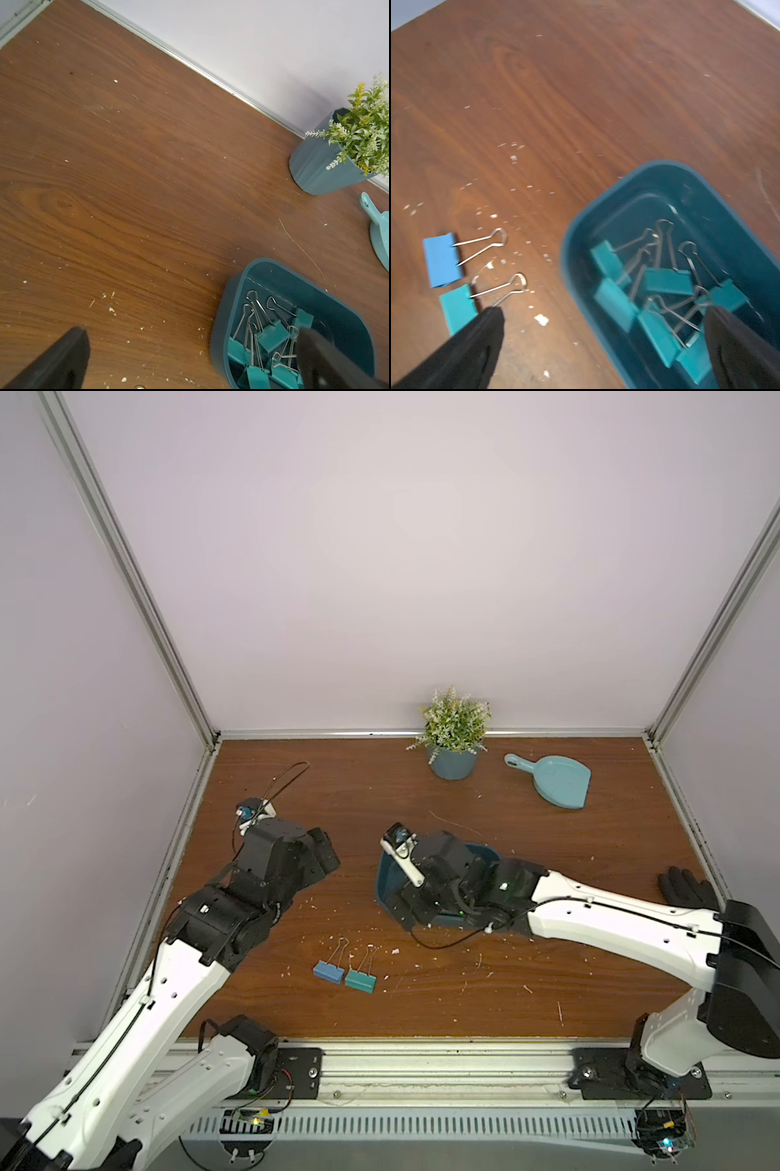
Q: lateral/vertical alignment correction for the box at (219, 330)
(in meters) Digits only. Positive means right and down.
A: [0.039, 0.182]
